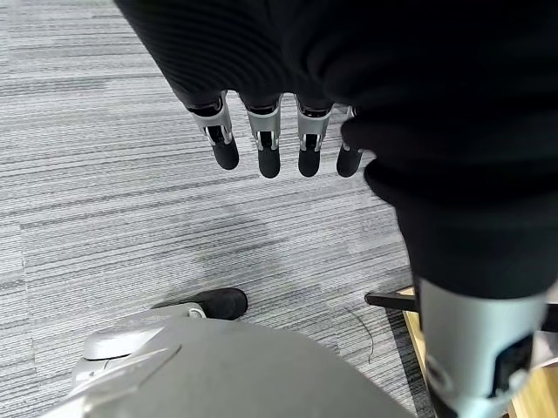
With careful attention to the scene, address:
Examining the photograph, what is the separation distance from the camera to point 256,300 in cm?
58.3

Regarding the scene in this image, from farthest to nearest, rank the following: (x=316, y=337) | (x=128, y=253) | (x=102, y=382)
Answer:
(x=316, y=337)
(x=128, y=253)
(x=102, y=382)

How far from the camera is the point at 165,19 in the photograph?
0.223 feet

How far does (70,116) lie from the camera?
562 millimetres

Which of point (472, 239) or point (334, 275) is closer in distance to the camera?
point (472, 239)

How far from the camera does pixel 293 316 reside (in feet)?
1.954

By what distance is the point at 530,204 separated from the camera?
4.8 centimetres

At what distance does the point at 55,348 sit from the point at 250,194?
459 mm

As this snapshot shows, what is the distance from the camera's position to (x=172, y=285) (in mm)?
547

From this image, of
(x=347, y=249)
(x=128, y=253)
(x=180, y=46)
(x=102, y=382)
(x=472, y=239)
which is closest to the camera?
(x=472, y=239)

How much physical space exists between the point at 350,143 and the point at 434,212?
0.101 ft

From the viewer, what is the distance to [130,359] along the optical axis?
0.567ft

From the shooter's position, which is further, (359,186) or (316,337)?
(359,186)

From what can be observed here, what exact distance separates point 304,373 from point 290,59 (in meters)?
0.108

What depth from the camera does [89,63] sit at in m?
0.595

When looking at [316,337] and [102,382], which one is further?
[316,337]

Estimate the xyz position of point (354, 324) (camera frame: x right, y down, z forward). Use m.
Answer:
(0.159, 0.228, 0.626)

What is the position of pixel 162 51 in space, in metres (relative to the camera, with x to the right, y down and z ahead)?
(-0.036, -0.051, 0.081)

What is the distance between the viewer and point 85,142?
0.558m

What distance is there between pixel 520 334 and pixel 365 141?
2.25 inches

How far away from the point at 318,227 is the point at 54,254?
532mm

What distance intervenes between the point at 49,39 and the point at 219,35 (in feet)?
2.605

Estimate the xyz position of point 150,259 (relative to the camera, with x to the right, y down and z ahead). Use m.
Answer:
(-0.268, 0.070, 0.546)
